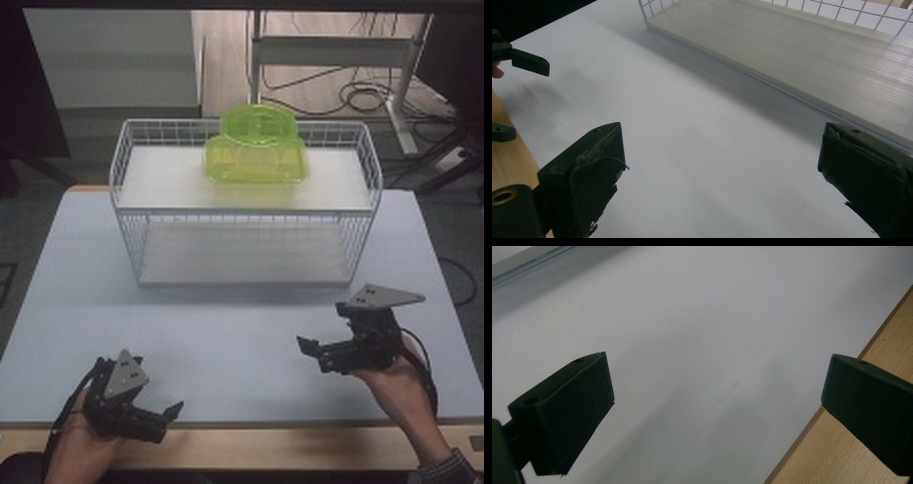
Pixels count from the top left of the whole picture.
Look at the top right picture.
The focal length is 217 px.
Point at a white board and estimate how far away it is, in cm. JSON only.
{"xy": [720, 164], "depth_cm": 21.3}
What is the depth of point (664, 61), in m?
0.319
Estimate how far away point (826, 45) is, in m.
0.276
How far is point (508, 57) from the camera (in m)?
0.252
